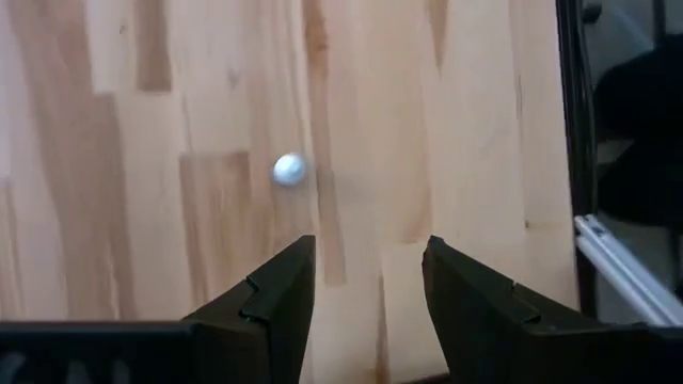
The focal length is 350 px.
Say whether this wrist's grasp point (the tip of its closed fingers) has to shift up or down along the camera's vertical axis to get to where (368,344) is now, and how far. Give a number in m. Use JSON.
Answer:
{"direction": "down", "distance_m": 0.095}

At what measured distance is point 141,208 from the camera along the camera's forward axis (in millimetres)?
222

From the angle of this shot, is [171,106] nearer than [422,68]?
Yes

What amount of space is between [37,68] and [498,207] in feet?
1.143

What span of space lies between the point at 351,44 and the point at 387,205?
5.03 inches

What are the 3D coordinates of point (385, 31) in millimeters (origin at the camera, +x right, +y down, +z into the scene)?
(33, -130, 274)

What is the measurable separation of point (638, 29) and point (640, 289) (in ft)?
0.923

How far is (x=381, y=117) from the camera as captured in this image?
27.3cm

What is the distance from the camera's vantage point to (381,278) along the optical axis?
27.0 centimetres

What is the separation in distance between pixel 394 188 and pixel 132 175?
0.604 feet

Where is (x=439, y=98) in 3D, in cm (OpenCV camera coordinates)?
(8.0, -8.1, 28.9)

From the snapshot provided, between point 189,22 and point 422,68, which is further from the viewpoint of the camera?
point 422,68

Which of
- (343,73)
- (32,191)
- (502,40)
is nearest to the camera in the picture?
(32,191)

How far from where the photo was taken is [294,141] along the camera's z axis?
25.1 cm

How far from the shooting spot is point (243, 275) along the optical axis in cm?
23.9

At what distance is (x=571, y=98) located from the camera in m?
0.333

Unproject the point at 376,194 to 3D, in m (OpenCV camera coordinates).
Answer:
(0.025, 0.000, 0.270)

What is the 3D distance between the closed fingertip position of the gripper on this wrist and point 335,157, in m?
0.160

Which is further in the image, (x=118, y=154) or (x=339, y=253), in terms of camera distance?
(x=339, y=253)

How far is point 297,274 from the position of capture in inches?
2.99

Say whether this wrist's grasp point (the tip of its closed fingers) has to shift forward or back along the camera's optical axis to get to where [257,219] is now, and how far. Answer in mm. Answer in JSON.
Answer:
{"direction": "forward", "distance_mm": 133}

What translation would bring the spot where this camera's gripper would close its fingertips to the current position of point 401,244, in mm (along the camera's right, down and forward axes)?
(36, 21, 166)

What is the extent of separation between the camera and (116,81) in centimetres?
22.0

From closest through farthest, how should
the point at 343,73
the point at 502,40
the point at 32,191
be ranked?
the point at 32,191 → the point at 343,73 → the point at 502,40

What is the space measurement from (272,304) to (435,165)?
0.246 m

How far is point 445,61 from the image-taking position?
0.290 metres

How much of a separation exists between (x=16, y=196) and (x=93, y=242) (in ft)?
0.160
